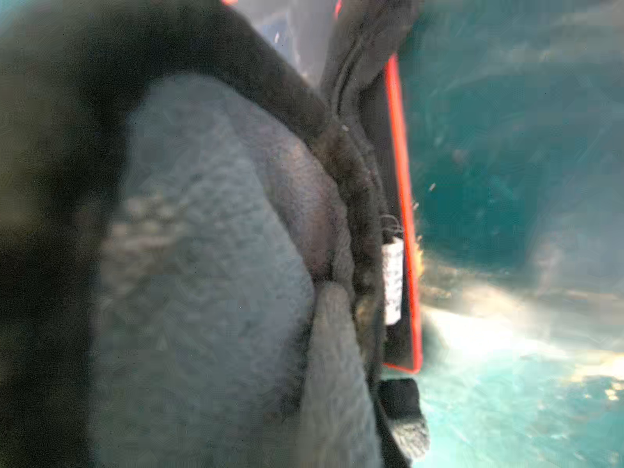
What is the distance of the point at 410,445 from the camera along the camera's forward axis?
8.6 cm

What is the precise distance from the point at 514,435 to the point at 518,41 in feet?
0.428

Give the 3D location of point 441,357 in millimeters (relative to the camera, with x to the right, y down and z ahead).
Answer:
(53, 46, 105)

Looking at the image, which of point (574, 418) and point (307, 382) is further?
point (574, 418)

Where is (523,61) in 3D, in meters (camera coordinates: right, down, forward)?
(0.053, -0.040, 0.061)

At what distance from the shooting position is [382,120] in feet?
0.270

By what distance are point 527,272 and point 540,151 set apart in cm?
3.5

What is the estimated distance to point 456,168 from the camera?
0.252ft

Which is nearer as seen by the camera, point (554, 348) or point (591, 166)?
point (591, 166)

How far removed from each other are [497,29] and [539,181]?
0.039m

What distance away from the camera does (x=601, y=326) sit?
0.075m

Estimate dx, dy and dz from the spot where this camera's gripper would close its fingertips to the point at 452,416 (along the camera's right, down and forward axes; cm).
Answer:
(5.6, 2.7, 1.7)

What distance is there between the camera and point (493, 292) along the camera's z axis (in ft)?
0.282

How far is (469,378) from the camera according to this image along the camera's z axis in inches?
4.05

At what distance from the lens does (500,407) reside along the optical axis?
102 millimetres

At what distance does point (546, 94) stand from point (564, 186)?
0.076ft

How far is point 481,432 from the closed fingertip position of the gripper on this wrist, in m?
0.075

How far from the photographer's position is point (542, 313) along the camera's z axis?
0.081 metres

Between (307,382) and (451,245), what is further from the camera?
(451,245)

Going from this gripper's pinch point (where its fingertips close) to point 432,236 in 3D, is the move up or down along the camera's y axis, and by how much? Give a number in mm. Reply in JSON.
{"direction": "up", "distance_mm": 46}

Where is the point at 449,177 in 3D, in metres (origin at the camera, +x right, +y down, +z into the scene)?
(0.043, -0.017, 0.079)

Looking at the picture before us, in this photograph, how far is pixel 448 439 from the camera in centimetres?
12.1

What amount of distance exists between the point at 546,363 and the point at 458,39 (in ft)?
0.329

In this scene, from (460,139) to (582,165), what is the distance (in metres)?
0.030
